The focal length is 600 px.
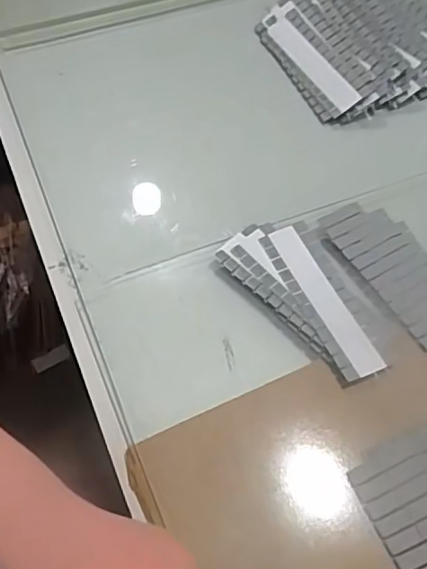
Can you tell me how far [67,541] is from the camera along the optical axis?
0.846ft

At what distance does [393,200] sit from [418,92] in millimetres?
125

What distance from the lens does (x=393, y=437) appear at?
0.37 metres

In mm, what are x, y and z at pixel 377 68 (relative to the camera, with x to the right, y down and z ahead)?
(142, -188, 541)

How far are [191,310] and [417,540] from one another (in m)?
0.20

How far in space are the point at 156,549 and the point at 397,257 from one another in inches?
11.17

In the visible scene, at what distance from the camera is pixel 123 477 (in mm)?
371

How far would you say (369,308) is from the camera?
434mm

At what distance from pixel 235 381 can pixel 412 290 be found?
147 millimetres

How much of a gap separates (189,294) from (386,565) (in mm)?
213

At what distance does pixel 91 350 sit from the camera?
0.41 metres

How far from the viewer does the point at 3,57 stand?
56.5cm

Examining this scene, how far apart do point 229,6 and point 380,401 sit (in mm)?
436

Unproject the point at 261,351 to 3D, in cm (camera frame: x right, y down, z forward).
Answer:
(3.2, 4.7, 41.6)

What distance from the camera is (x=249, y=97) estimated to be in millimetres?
588

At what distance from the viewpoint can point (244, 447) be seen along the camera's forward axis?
37.7 cm

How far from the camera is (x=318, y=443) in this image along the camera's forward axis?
378mm

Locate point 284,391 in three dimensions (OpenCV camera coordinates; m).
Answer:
(0.046, 0.072, 0.398)
